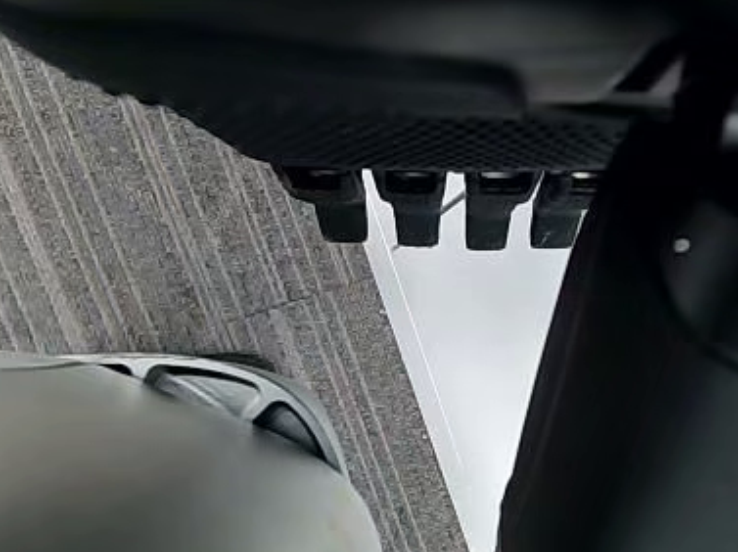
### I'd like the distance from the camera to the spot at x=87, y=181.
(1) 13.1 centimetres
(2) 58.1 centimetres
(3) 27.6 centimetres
2

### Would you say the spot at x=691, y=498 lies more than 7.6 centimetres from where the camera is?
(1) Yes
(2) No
2

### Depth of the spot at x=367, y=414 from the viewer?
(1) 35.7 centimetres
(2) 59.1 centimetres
2

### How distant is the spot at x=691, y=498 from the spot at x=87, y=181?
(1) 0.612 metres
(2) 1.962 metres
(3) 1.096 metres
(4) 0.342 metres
1

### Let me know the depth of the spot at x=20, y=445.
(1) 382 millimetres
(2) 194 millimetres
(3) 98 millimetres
3

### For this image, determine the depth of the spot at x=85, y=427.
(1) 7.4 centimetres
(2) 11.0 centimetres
2

